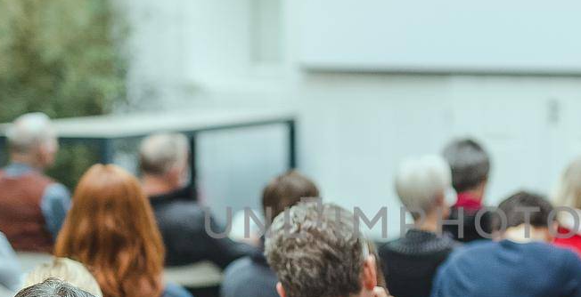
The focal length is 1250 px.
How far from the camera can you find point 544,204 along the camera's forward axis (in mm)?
3907

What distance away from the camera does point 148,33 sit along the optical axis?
9641mm

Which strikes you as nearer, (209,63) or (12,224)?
(12,224)

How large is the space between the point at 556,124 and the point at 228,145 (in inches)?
94.7

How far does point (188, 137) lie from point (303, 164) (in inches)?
43.6

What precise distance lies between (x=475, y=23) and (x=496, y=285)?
4907 mm

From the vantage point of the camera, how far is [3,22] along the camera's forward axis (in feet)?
29.5

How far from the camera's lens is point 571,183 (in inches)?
184

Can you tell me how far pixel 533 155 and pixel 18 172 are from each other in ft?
12.4

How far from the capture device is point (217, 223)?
20.2ft

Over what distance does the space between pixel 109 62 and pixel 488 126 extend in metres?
2.91

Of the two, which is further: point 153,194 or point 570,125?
point 570,125

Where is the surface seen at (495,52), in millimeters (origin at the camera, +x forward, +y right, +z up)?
(8263, 1360, 645)

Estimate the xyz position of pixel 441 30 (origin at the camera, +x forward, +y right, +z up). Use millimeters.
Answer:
(8476, 1027, 803)

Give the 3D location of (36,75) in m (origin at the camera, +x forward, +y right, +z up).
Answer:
(9.02, -1.78, 0.51)

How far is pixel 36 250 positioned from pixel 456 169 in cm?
194

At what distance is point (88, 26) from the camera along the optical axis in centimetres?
935

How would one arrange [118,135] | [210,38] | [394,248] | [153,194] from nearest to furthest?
[394,248]
[153,194]
[118,135]
[210,38]

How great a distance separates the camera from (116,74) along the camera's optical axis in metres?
9.46

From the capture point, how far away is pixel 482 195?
4.86 metres

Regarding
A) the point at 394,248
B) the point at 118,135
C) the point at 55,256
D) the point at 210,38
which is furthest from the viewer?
the point at 210,38

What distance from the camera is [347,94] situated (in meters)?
8.94

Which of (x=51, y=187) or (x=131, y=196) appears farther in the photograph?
(x=51, y=187)
